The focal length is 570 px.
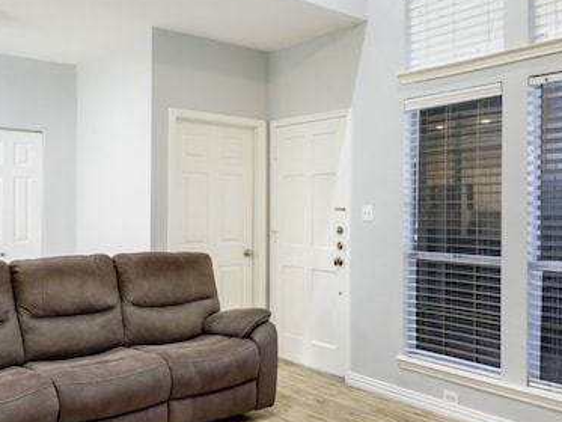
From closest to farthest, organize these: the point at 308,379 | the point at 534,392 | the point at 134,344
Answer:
the point at 534,392, the point at 134,344, the point at 308,379

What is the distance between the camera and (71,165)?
5681mm

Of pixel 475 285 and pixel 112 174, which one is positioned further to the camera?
pixel 112 174

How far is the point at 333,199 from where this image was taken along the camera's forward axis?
4.48m

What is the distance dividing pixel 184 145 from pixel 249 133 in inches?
26.3

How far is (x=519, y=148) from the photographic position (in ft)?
10.5

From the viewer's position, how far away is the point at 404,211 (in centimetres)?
389

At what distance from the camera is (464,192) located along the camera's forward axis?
355 cm

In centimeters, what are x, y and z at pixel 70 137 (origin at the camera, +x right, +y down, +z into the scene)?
(-202, -71, 568)

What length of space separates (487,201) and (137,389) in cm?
230

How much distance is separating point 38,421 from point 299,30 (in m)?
3.19

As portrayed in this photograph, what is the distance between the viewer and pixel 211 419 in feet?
11.1

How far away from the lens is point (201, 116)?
470cm

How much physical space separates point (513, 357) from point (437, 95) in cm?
171

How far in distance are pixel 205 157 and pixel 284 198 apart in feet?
2.45

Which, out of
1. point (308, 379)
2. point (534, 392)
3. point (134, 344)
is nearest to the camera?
point (534, 392)

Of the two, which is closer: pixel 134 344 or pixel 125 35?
pixel 134 344

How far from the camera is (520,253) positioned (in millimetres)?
3178

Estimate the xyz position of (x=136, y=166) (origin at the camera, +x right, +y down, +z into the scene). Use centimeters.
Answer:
(-114, -35, 465)

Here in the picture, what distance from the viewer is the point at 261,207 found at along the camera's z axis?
5110 millimetres

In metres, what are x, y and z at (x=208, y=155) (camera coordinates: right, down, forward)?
(-0.60, -0.46, 4.84)

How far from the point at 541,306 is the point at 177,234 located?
278cm

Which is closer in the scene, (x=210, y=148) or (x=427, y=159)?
(x=427, y=159)
